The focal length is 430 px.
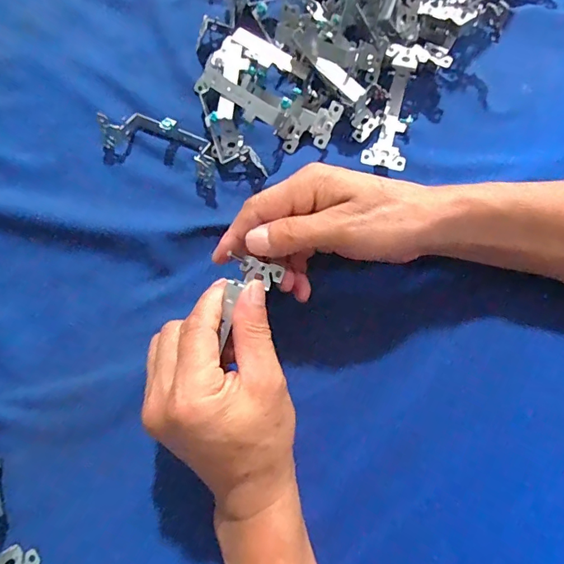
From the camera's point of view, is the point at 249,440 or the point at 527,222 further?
the point at 527,222

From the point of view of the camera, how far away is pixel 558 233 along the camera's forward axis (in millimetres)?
285

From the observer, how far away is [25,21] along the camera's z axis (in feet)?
1.333

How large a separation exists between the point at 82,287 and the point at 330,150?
23.0cm

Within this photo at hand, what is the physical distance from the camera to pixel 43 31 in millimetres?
401

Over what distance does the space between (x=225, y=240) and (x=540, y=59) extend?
0.333m

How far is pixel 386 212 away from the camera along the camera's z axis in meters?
0.268

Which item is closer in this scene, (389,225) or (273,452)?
(273,452)

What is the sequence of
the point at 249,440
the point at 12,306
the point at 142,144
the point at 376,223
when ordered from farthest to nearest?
1. the point at 142,144
2. the point at 12,306
3. the point at 376,223
4. the point at 249,440

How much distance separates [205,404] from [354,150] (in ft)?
0.809

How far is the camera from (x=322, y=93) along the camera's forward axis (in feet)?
1.238

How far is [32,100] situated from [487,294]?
416mm

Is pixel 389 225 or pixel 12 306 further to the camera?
pixel 12 306

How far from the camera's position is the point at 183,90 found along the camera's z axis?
1.241 ft

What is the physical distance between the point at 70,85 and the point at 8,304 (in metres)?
0.200

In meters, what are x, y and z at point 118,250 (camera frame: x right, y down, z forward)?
(-0.128, -0.025, 0.339)

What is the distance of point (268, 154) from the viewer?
1.201 feet

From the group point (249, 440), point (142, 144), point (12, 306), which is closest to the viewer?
point (249, 440)

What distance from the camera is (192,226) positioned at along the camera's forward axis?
0.339m

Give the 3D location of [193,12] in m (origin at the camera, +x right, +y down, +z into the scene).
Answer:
(-0.082, -0.250, 0.402)

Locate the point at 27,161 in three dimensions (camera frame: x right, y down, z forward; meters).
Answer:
(-0.215, -0.102, 0.366)

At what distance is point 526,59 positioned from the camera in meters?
0.387

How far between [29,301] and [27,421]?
90 millimetres
